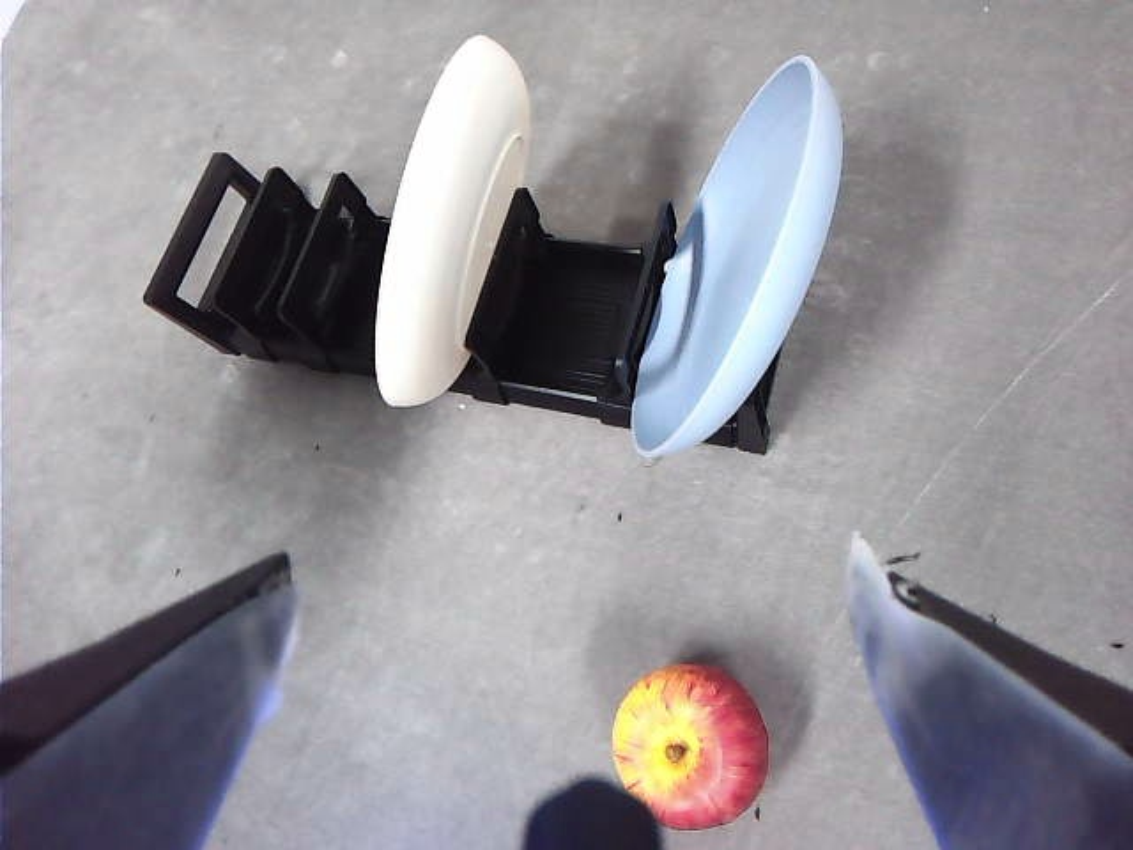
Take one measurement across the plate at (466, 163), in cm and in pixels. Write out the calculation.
Actual size ≈ 17.6 cm
Edges: (393, 403), (501, 48)
Size in pixels = sqrt((501 - 393)^2 + (403 - 48)^2) = 371 px
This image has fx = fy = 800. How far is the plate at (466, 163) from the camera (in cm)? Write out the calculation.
Distance = focal length * actual size / size in pixels = 800 * 17.6 / 371 = 38.0 cm
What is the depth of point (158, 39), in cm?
73.9
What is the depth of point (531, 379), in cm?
48.6
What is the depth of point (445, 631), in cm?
45.9
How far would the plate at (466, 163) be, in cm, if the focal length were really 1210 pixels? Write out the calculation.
Distance = focal length * actual size / size in pixels = 1210 * 17.6 / 371 = 57.4 cm
